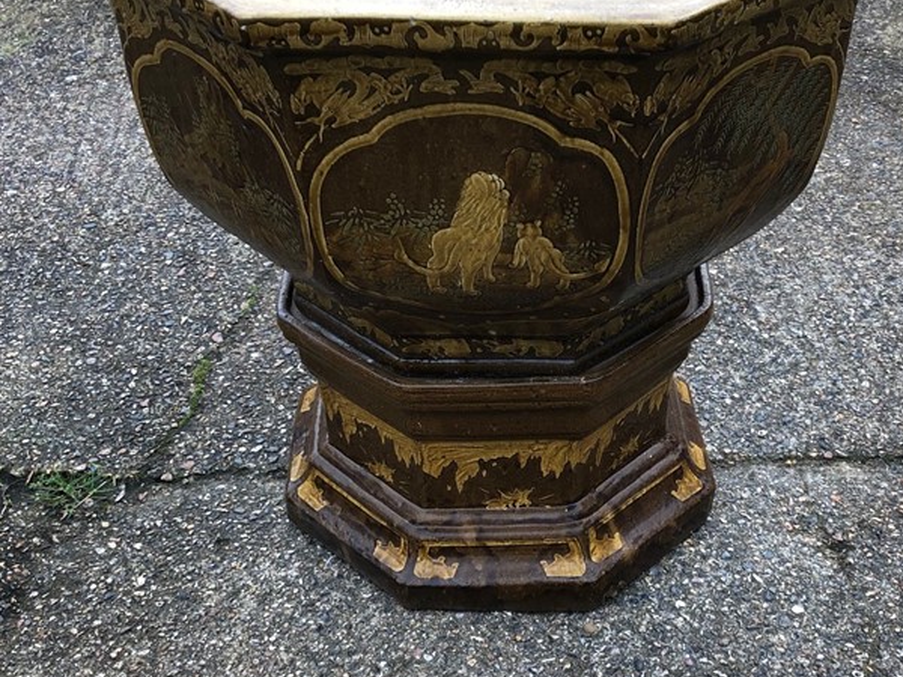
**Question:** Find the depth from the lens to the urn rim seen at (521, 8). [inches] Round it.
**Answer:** 51 in

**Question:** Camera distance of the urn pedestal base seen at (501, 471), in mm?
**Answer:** 1736 mm

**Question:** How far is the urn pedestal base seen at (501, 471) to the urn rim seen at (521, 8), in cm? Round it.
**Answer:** 62 cm

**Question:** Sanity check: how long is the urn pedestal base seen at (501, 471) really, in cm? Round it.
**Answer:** 46 cm

